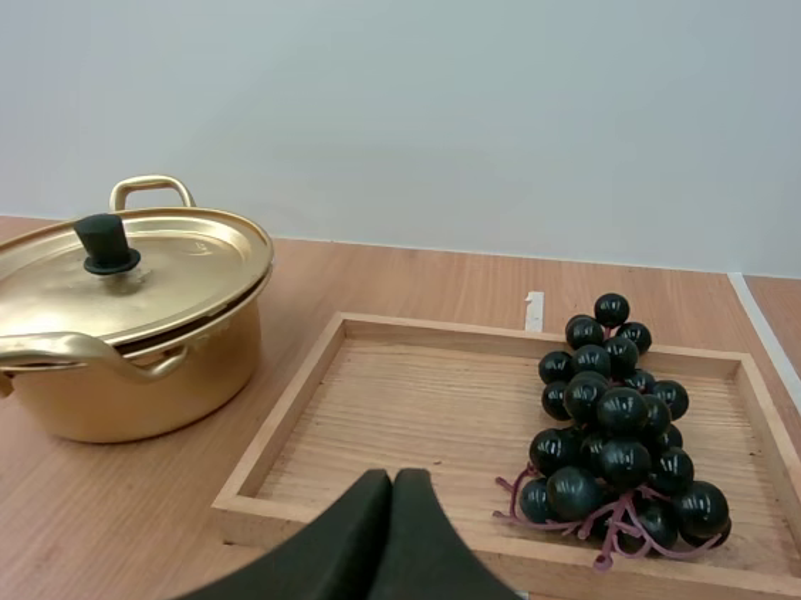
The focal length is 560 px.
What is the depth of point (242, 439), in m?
0.30
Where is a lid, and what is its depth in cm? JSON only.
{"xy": [118, 277], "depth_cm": 29.4}
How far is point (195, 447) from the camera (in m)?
0.30
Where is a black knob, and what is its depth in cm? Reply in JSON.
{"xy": [102, 234], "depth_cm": 28.7}
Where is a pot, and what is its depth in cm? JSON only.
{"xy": [131, 311], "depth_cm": 27.1}
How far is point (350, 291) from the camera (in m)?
0.44
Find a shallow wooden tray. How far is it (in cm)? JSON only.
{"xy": [389, 393], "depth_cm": 32.3}
